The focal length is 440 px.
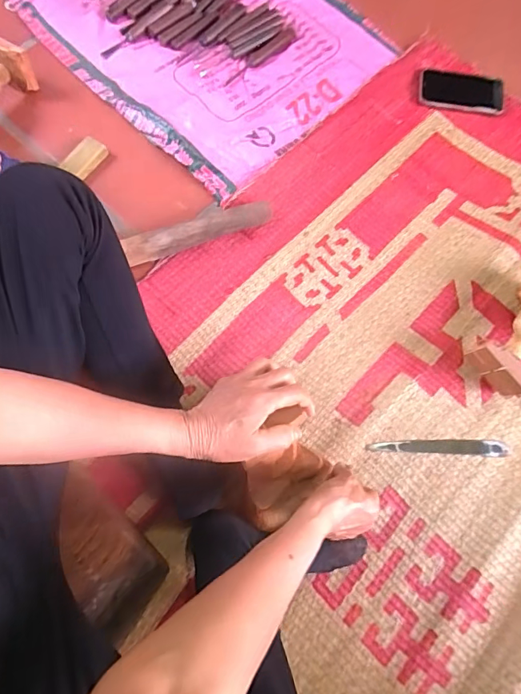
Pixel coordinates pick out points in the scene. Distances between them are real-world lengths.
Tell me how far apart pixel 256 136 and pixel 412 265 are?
0.34 metres

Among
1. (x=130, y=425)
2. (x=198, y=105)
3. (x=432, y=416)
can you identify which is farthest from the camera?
(x=198, y=105)

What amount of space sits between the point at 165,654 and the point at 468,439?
48.3 cm

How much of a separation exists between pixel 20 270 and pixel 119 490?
0.32m

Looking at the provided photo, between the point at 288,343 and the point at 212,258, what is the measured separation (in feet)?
0.61

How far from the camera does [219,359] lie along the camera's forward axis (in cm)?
65.5

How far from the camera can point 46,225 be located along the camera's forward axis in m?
0.43

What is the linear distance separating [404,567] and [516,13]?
3.665 feet

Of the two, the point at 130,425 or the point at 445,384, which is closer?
the point at 130,425

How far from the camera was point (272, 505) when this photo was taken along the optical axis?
1.806 ft

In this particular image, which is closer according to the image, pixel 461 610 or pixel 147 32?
pixel 461 610

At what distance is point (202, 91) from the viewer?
77.8 centimetres

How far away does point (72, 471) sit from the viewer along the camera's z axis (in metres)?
0.58

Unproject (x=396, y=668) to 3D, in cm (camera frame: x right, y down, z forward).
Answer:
(16.5, 39.0, 53.8)

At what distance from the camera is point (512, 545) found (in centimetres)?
57.7

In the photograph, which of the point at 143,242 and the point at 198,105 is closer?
the point at 143,242

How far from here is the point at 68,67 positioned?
2.590ft

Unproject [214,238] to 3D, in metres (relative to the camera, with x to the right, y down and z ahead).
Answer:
(-0.073, -0.172, 0.707)

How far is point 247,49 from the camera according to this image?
799mm

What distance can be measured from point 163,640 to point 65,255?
34.8 cm

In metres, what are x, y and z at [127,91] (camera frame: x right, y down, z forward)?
(-0.234, -0.448, 0.779)

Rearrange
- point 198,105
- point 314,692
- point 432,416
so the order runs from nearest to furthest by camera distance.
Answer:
point 314,692 → point 432,416 → point 198,105

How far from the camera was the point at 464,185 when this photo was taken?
729 millimetres
